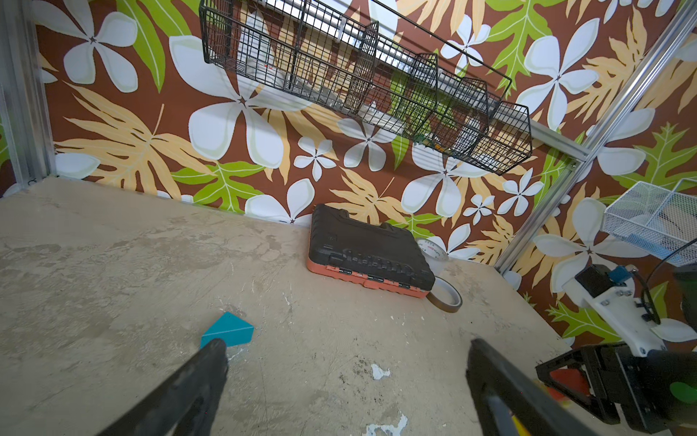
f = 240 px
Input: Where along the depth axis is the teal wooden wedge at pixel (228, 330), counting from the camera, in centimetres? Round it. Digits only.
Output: 30
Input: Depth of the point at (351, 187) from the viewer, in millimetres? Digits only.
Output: 616
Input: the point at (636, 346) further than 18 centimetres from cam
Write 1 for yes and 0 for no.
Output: 1
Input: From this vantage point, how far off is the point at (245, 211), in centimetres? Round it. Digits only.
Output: 59
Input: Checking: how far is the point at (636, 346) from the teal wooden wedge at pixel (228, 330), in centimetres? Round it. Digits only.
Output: 44
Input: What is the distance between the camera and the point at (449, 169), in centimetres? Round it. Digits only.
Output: 64
